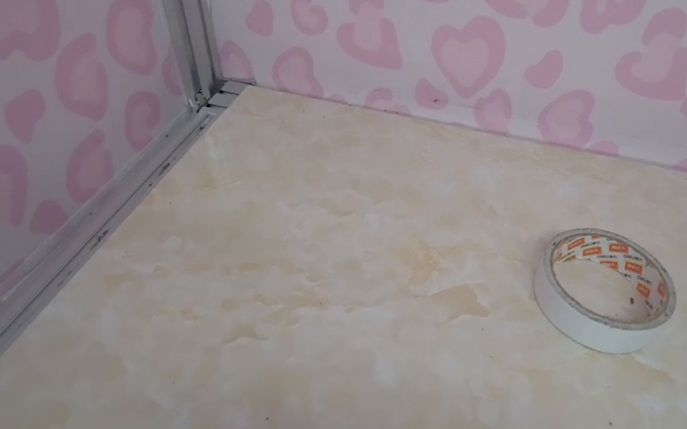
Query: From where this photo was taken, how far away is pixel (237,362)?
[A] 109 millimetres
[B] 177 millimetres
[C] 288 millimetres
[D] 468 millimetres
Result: C
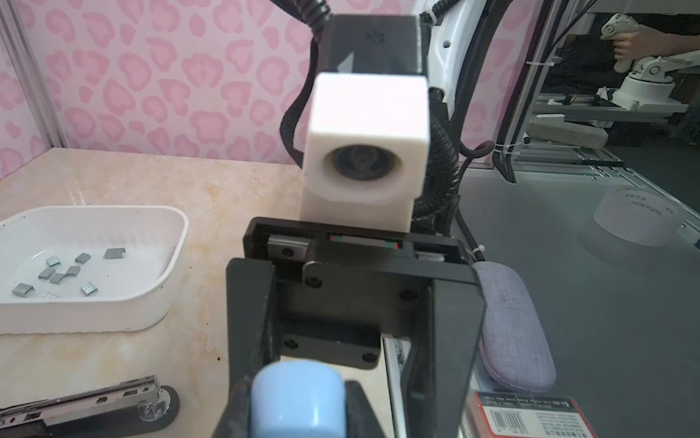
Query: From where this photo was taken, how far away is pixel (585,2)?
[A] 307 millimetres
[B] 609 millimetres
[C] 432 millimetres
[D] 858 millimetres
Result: B
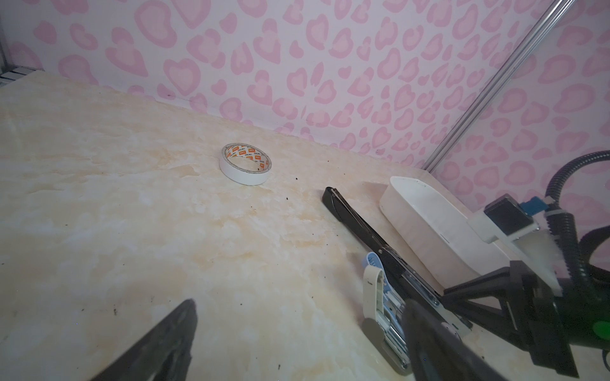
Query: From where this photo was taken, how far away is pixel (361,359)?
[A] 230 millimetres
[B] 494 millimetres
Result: A
